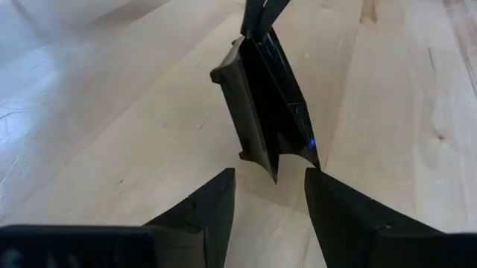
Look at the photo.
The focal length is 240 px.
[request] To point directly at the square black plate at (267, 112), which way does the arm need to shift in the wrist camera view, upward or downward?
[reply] Up
